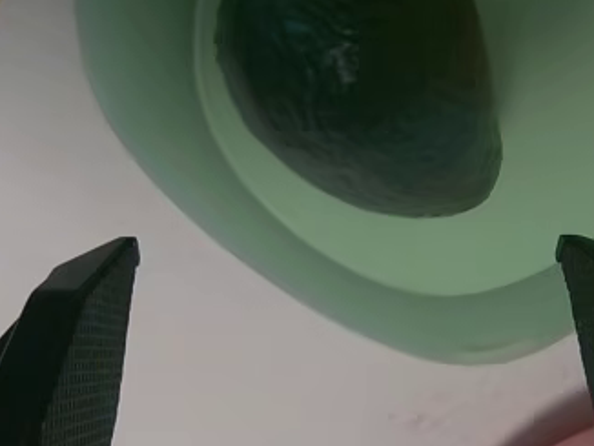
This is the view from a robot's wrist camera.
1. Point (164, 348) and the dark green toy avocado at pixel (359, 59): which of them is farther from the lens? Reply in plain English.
Checking point (164, 348) against the dark green toy avocado at pixel (359, 59), the farther from the camera turns out to be point (164, 348).
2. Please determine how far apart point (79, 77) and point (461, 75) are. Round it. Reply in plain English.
The distance separating point (79, 77) and point (461, 75) is roughly 9 centimeters.
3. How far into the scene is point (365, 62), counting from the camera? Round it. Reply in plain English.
The camera sees point (365, 62) at a depth of 15 centimeters.
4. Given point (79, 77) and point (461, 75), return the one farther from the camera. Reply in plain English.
Of point (79, 77) and point (461, 75), the more remote from the camera is point (79, 77).
